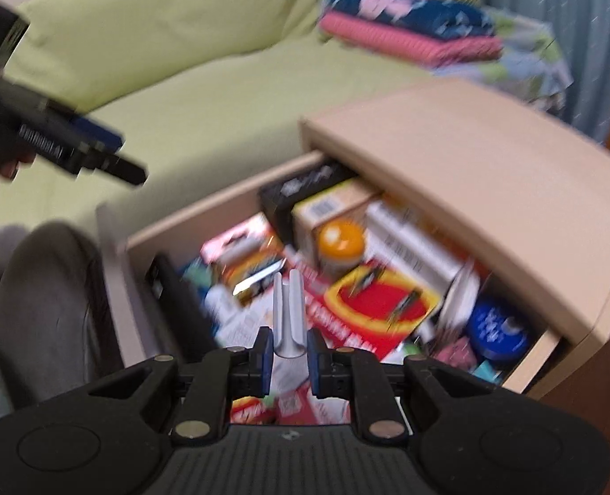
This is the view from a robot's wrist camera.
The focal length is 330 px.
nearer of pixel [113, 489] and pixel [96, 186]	Pixel [113, 489]
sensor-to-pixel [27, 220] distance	17.9 inches
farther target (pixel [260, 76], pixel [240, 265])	Pixel [260, 76]
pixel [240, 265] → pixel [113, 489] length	12.6 inches
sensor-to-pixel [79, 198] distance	18.7 inches
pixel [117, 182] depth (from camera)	19.5 inches
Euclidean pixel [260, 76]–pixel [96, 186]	18.5 inches
